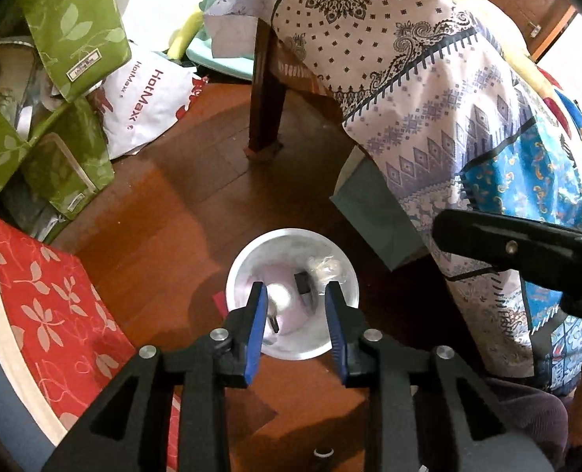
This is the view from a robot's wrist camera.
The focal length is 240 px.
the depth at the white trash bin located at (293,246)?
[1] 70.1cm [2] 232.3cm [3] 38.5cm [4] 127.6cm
3

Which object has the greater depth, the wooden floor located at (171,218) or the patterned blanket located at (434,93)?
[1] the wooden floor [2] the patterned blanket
1

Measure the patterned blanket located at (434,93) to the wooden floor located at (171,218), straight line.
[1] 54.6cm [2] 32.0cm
1

